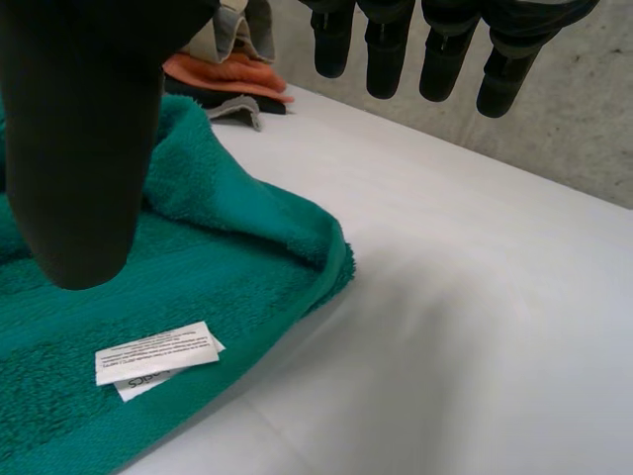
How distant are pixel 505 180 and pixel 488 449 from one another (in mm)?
415

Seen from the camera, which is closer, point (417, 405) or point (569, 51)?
point (417, 405)

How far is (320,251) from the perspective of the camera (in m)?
0.239

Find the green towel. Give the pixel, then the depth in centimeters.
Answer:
(198,276), 21.8 centimeters

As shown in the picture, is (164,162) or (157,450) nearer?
(157,450)

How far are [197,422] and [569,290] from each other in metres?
0.276

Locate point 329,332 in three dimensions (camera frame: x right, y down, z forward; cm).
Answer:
(0.9, 5.1, 20.0)

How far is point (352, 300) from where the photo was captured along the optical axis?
0.226 m

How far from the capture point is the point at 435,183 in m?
0.433

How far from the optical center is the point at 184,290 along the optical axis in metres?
0.207

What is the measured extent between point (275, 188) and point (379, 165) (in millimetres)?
217

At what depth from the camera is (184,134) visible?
25.1 centimetres

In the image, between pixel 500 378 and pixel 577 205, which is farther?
pixel 577 205

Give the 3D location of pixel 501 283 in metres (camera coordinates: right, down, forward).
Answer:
(0.135, 0.035, 0.278)

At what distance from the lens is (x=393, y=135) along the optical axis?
596 millimetres

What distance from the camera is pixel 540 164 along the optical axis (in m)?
0.551

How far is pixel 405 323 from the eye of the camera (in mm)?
218

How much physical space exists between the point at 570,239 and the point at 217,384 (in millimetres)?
362
